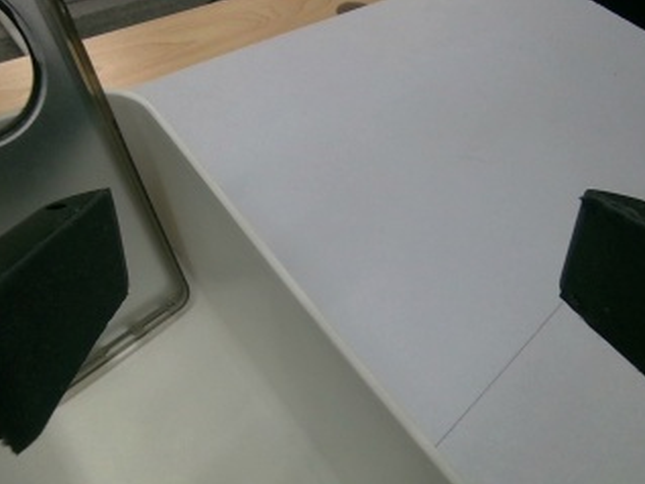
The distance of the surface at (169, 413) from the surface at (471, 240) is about 200 millimetres.
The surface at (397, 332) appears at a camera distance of 238 millimetres.
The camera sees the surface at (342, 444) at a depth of 168 millimetres.
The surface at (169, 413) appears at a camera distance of 195 millimetres.
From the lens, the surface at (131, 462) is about 182 millimetres away.
